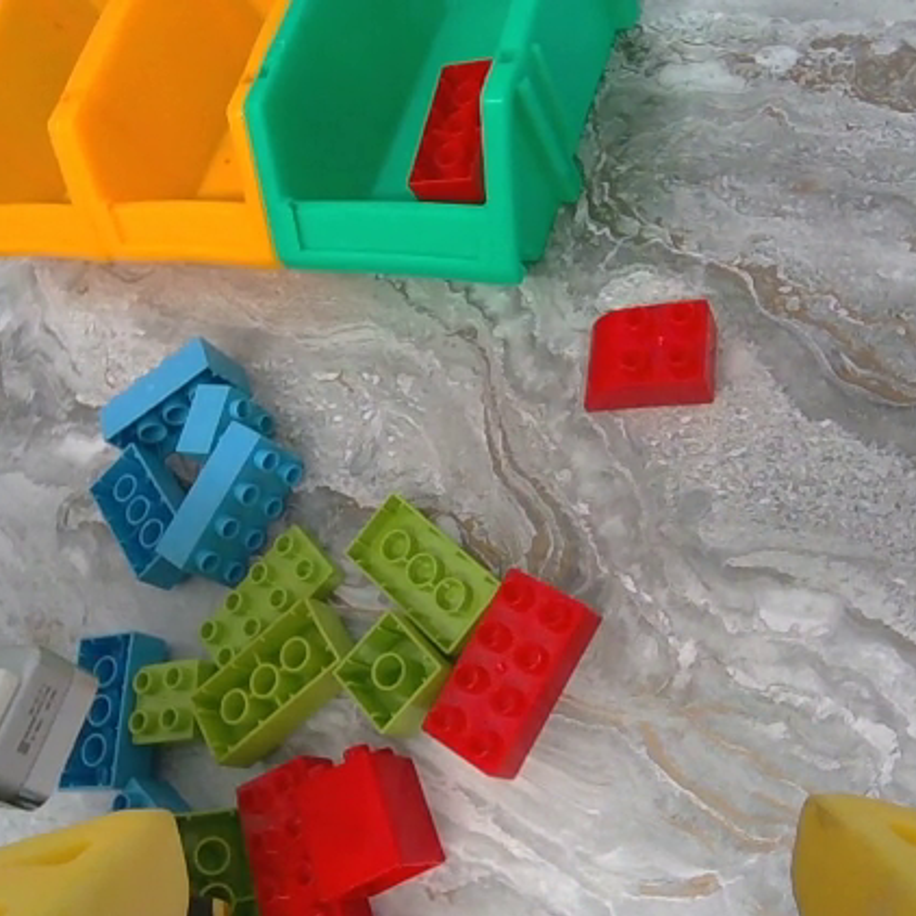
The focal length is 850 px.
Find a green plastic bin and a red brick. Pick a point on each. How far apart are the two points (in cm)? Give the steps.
Green plastic bin: at (391, 229), depth ≈ 33.7 cm
Red brick: at (456, 129), depth ≈ 36.5 cm
Gap in the image plane ≈ 5.9 cm
Depth gap = 36.5 - 33.7 = 2.8 cm
Distance = √(gap in the image plane² + depth gap²) = √(5.9² + 2.8²) = 6.5 cm
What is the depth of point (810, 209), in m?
0.310
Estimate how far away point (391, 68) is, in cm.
39.9
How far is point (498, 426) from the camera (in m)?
0.337
